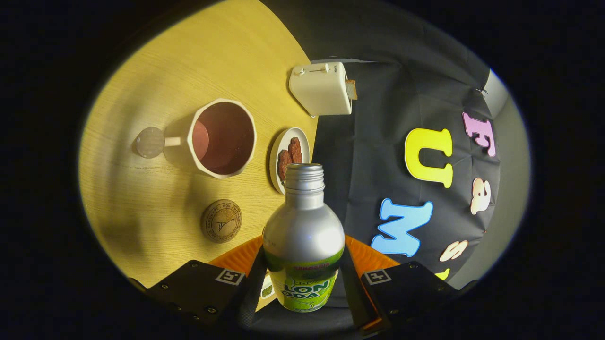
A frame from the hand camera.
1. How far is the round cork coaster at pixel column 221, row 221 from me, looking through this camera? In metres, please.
~0.230 m
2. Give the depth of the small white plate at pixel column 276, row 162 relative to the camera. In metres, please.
~0.346 m
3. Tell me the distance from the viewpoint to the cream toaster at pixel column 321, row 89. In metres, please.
~0.344 m
